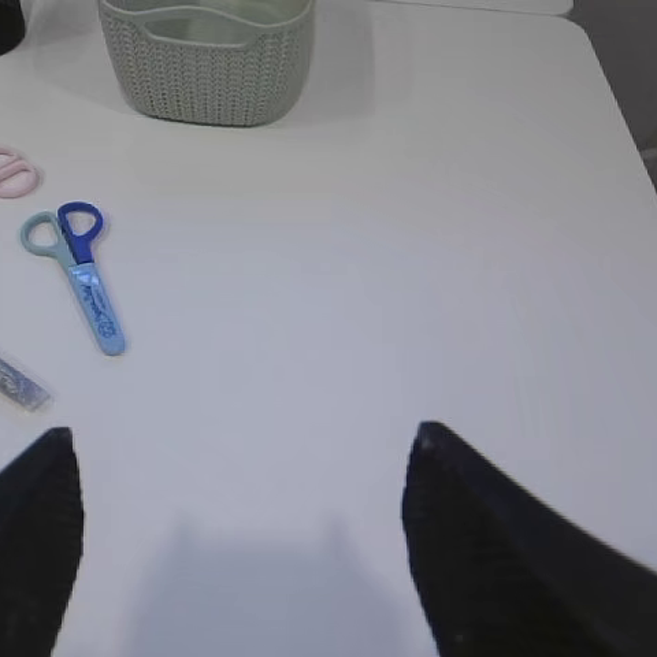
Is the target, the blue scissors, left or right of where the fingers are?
left
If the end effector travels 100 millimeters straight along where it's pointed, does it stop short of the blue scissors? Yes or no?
yes
